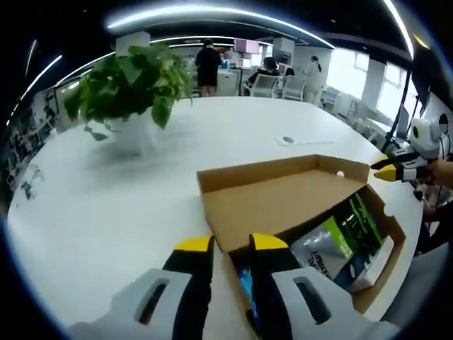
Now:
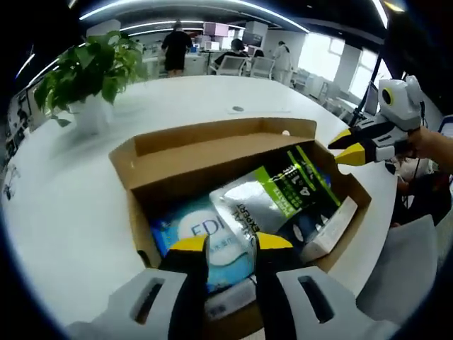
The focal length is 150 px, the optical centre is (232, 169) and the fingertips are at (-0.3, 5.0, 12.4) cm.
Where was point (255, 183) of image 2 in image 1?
[326, 231]
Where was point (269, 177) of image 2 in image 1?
[336, 226]
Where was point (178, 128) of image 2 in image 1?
[242, 166]
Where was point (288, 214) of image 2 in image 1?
[348, 257]
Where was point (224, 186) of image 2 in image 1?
[303, 236]
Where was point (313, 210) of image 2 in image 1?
[363, 251]
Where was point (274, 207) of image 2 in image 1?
[338, 252]
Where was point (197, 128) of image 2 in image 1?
[260, 167]
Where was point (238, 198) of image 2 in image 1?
[314, 246]
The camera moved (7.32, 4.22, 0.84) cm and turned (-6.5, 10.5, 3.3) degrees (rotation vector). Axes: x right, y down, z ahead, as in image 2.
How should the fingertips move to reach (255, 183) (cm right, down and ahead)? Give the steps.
In image 1: (326, 231)
Lens distortion: too large to triangulate
Estimated depth ≈ 18.5 cm
Right of the camera = (x - centre x) * depth / focal length = (255 - 232) * 18.5 / 150 = 2.8 cm
Down from the camera = (y - centre y) * depth / focal length = (183 - 169) * 18.5 / 150 = 1.7 cm
Offset = (right, down, depth) - fingertips = (2.8, 1.7, 18.5) - (-0.3, 5.0, 12.4) = (3.1, -3.3, 6.1) cm
Between the fingers? no
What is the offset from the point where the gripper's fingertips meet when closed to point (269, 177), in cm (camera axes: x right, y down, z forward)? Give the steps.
In image 1: (336, 226)
Lens distortion: too large to triangulate
Estimated depth ≈ 19.2 cm
Right of the camera ≈ 4.9 cm
Down from the camera ≈ 1.1 cm
Offset = (right, down, depth) - fingertips = (4.9, 1.1, 19.2) - (-0.3, 5.0, 12.4) = (5.2, -3.9, 6.8) cm
Between the fingers? no
